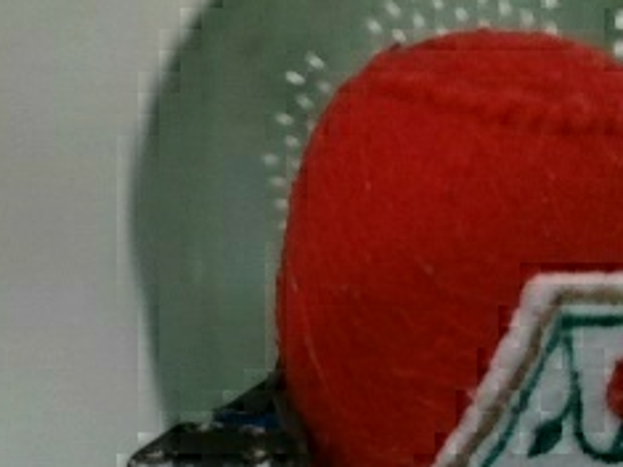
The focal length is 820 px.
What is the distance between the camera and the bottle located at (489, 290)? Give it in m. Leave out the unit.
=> 0.116
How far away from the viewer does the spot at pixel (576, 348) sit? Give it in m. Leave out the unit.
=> 0.118
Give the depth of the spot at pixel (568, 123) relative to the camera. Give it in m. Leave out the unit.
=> 0.113
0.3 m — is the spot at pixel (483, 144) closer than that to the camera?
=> Yes
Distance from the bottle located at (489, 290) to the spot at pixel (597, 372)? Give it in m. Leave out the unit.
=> 0.021
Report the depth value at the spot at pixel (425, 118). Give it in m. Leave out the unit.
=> 0.119
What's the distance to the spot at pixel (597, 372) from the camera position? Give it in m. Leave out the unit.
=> 0.120
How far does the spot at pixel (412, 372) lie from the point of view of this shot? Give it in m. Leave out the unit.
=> 0.121
